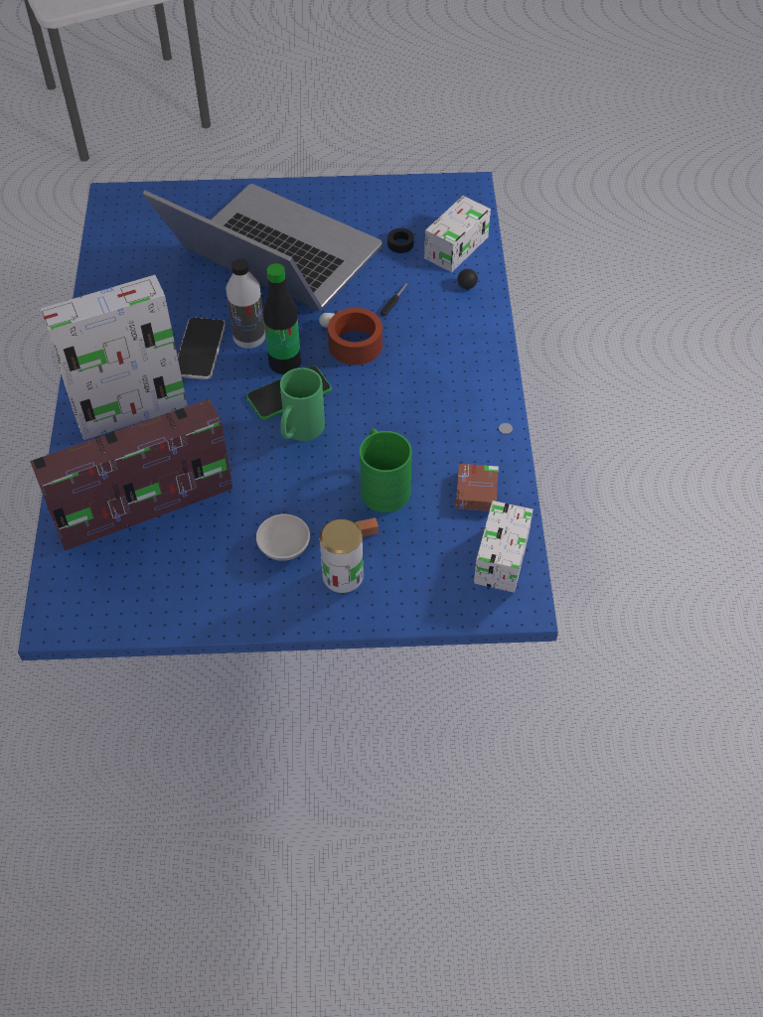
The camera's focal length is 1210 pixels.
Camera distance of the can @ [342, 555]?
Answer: approximately 1.85 m
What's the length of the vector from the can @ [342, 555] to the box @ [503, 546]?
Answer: approximately 0.26 m
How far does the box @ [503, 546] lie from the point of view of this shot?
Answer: approximately 1.91 m
